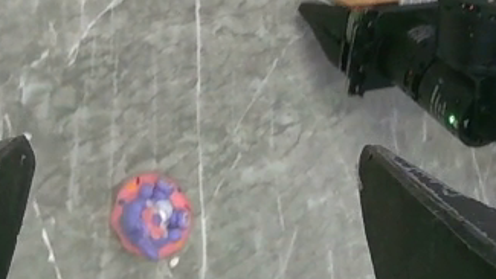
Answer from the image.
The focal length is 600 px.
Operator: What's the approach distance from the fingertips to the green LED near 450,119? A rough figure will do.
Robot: 17 cm
